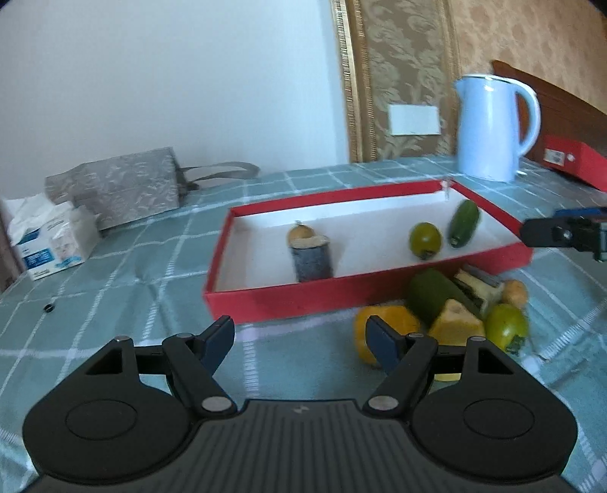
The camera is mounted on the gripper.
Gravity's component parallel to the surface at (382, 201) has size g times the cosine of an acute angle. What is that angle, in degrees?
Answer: 20°
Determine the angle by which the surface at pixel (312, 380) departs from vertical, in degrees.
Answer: 90°
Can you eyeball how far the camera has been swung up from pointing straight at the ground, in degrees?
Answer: 61°
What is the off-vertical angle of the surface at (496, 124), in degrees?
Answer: 8°
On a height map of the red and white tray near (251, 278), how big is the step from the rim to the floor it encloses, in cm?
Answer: 3.1 centimeters
